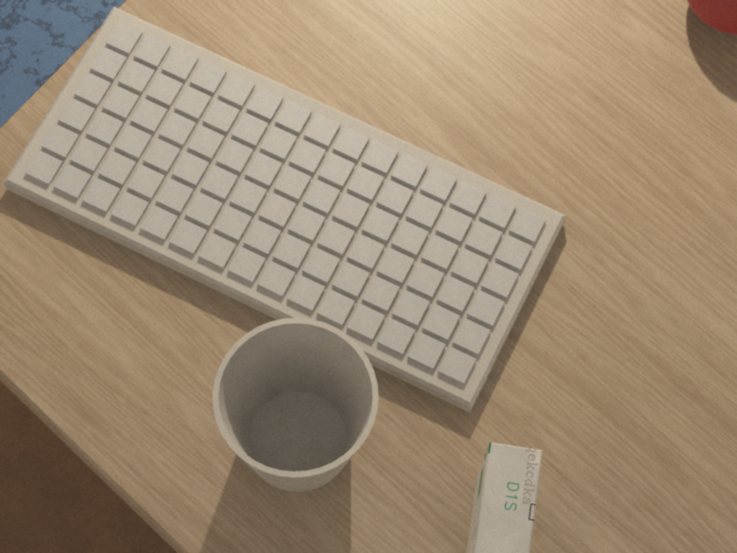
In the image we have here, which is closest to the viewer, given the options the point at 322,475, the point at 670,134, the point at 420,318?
the point at 322,475

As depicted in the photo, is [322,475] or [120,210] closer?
[322,475]

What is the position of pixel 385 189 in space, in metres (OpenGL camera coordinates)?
(0.010, 0.050, -0.999)

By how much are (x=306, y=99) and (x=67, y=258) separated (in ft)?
0.56

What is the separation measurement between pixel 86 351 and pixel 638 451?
31.7 centimetres

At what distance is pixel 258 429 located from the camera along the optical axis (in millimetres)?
961

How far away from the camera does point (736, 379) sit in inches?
38.67

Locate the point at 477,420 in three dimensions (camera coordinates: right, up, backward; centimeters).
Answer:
(6.1, -8.1, -97.0)

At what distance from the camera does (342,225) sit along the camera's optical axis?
991mm

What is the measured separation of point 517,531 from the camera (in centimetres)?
86.6

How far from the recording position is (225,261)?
981mm

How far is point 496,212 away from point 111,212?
22.3 centimetres

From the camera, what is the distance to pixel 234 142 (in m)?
1.01

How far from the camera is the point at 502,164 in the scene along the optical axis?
3.364ft

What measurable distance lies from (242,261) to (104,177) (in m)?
0.10

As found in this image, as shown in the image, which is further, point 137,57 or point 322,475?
point 137,57

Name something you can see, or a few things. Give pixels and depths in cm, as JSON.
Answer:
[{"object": "cup", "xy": [295, 401], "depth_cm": 96.7}]

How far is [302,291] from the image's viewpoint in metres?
0.98
